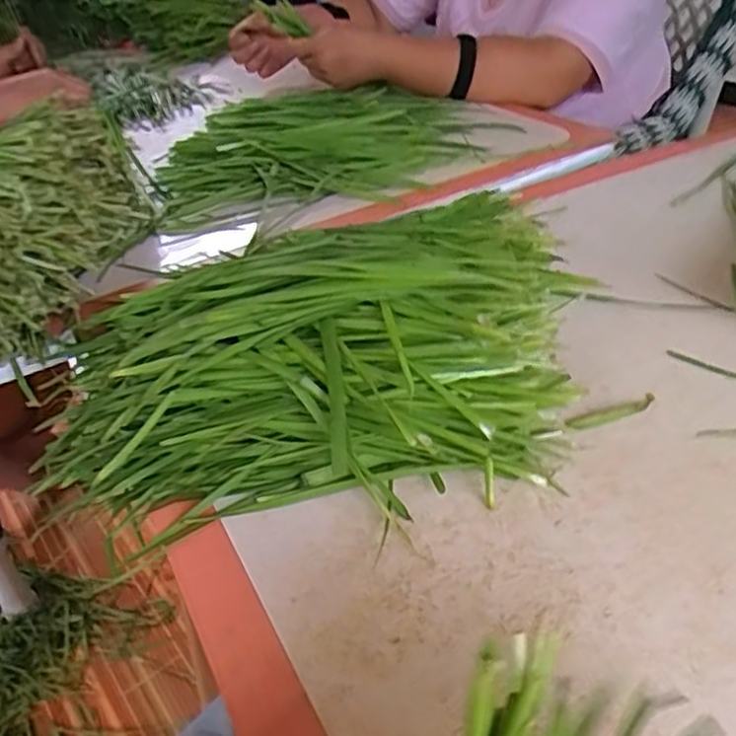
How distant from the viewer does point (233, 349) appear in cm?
40.6

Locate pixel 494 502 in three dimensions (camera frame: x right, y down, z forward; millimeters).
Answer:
(71, 75, 383)

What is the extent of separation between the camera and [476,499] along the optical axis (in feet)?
1.267

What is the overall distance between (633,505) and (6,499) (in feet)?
4.516

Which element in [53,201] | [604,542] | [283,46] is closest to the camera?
[604,542]

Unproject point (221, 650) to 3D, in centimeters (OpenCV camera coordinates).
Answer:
(-7.0, 13.6, 33.1)

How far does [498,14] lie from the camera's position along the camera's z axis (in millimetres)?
1003

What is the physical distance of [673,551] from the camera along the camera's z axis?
1.157 ft

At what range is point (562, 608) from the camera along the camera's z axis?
33.2 cm

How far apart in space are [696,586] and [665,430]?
0.110 metres

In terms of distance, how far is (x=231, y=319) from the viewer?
1.359 ft

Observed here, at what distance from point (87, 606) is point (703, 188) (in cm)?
112.6

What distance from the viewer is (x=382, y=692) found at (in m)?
0.310

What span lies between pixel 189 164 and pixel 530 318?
46.8cm

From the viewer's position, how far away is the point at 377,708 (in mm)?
305

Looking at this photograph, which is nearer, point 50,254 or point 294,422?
point 294,422

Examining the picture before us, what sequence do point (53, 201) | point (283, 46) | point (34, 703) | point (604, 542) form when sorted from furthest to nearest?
point (34, 703), point (283, 46), point (53, 201), point (604, 542)

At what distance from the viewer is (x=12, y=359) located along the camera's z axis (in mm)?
515

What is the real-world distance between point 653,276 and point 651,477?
0.238m

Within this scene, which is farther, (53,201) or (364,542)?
(53,201)

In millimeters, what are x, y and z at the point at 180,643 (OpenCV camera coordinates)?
(-309, 453, 1131)

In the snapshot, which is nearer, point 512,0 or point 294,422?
point 294,422

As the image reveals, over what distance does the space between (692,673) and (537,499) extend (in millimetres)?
113
